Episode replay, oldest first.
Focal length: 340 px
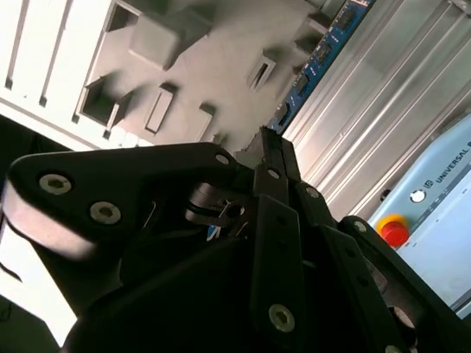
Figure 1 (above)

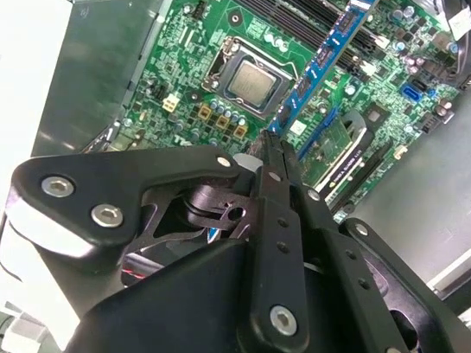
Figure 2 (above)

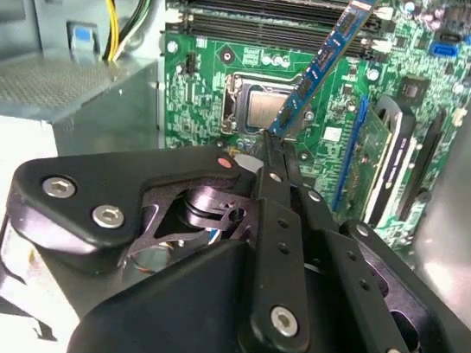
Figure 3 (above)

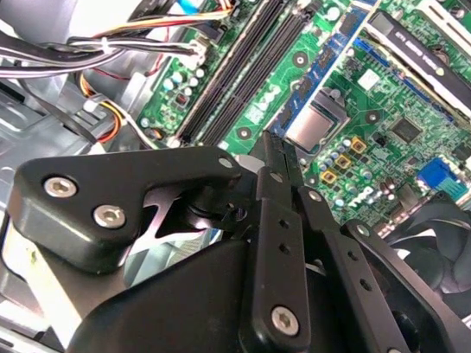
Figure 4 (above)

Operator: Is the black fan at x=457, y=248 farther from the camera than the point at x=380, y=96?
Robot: No
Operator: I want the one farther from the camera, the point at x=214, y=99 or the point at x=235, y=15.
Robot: The point at x=214, y=99
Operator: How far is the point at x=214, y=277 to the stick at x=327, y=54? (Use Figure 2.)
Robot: 0.142 m
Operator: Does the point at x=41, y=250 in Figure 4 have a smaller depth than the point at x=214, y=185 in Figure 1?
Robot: Yes
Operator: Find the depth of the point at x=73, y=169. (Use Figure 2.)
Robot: 0.082 m
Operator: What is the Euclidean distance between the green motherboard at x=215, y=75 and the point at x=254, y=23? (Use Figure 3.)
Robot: 0.051 m
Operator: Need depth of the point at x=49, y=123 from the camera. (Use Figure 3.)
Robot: 0.154 m
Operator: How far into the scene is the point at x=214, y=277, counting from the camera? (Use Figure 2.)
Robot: 0.077 m
